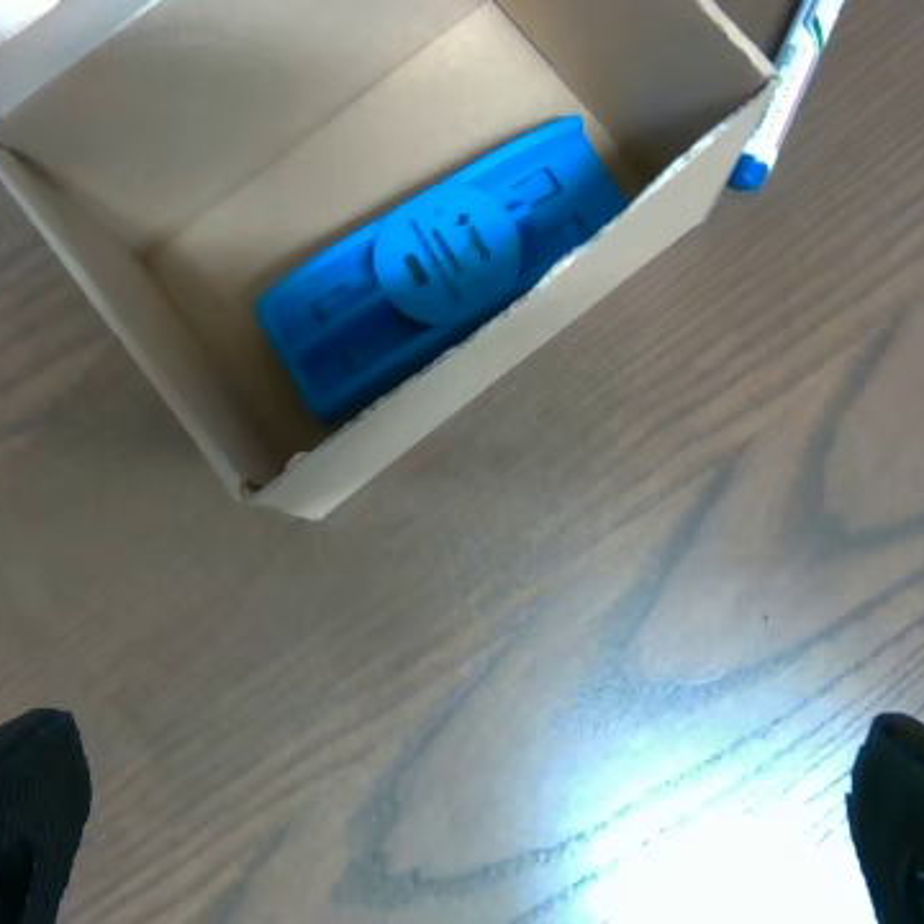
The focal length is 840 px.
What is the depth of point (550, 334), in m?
0.316
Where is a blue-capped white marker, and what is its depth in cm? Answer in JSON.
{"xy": [804, 55], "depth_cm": 32.0}
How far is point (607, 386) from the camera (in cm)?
32.2
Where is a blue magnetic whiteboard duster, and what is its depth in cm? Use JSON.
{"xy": [429, 270], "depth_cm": 30.1}
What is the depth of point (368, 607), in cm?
31.6
